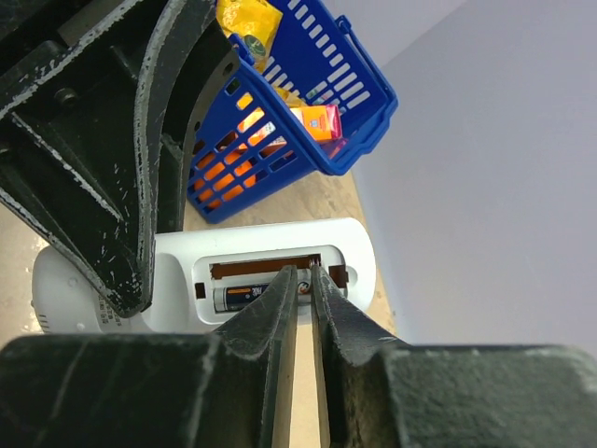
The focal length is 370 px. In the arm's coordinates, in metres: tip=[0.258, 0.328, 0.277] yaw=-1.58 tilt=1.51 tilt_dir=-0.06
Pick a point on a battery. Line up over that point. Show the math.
Battery: at (225, 299)
Spot straight below the gripper: (302, 273)
Gap right in the image ≈ -0.020 m
Gap up in the image ≈ -0.009 m
Image right, in the arm's axes = (cos(yaw), sin(yaw)) = (cos(-1.58), sin(-1.58)) = (-0.009, -1.000)
Image up, in the arm's axes = (-sin(yaw), cos(yaw)) = (1.000, -0.009)
Move = gap right · image right + gap up · image up = -0.020 · (-0.009, -1.000) + (-0.009) · (1.000, -0.009) = (-0.009, 0.020) m
New position = tip + move = (0.258, 0.328) + (-0.009, 0.020) = (0.249, 0.348) m
Length of the move = √((-0.009)² + 0.020²) = 0.022 m
Already lined up (within 0.02 m)? 0.022 ≥ 0.02, so no
